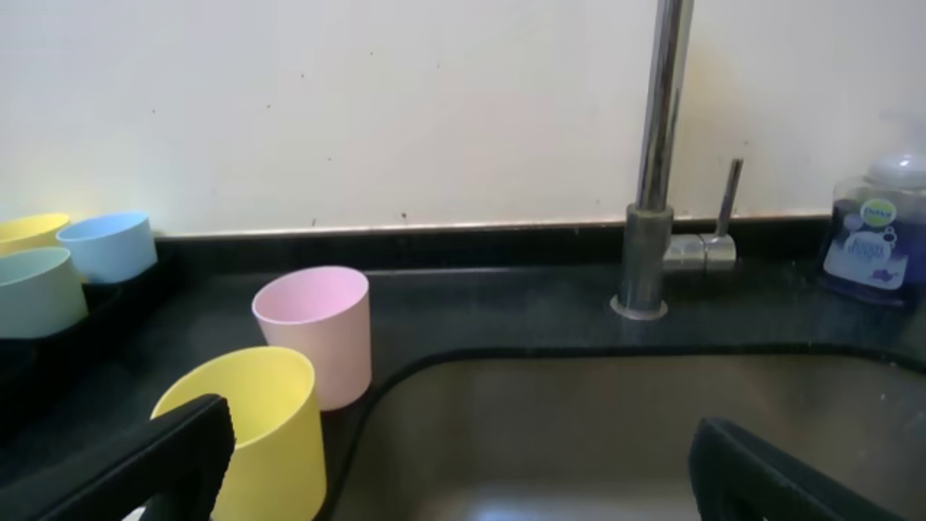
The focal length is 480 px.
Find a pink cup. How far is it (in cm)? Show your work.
Pixel: (314, 332)
Opposite edges: (267, 340), (370, 337)
Span in pixels = √((370 − 267)² + (340 − 337)²) = 103 px
True span ≈ 6.6 cm
Distance = focal length × true span ÷ span in pixels = 480 × 6.6 ÷ 103 = 30.8 cm
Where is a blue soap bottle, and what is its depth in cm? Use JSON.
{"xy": [880, 230], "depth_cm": 39.8}
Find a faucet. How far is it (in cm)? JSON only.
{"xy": [659, 159], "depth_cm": 36.1}
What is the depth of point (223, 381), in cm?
25.6
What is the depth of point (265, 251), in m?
0.510
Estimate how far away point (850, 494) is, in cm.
6.6
